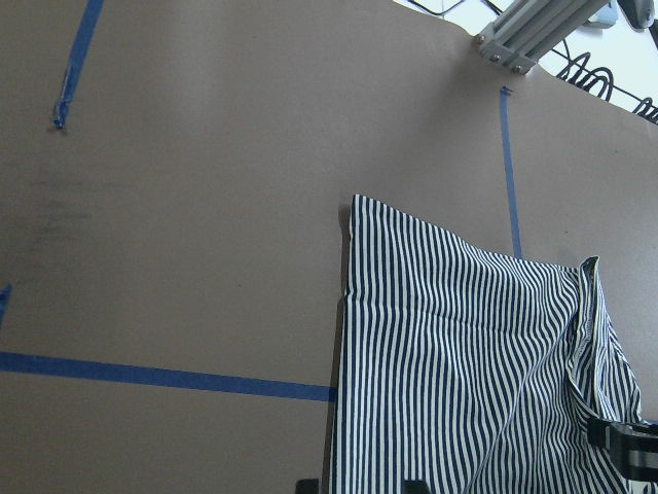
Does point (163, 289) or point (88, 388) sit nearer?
point (88, 388)

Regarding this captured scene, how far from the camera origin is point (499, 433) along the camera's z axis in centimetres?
37.1

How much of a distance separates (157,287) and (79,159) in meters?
0.100

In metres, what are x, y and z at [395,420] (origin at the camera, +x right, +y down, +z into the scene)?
(0.047, 0.123, 0.345)

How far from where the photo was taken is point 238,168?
0.361 meters

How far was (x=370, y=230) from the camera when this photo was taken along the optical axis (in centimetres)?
38.9

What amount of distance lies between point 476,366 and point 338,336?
124mm

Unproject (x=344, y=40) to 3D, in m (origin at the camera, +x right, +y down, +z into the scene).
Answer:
(0.015, -0.198, 0.454)

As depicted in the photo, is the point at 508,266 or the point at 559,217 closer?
the point at 508,266

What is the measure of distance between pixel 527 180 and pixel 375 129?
18.4 cm

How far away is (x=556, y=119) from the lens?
1.838 feet

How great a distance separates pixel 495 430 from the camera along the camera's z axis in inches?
14.68

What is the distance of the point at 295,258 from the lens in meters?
0.357

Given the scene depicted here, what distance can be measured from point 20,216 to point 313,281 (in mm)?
193

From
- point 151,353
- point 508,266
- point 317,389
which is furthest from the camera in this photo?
point 508,266

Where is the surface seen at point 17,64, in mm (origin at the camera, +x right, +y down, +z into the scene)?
(-207, -123, 316)

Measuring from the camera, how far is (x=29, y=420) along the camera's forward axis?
0.257 m

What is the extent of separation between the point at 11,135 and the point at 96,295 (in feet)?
0.381

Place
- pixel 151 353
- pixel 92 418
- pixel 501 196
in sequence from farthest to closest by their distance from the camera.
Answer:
pixel 501 196 → pixel 151 353 → pixel 92 418

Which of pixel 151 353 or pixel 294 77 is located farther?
pixel 294 77

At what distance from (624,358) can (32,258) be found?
0.509 m

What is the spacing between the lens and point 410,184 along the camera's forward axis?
431 millimetres

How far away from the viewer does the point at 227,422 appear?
300 millimetres
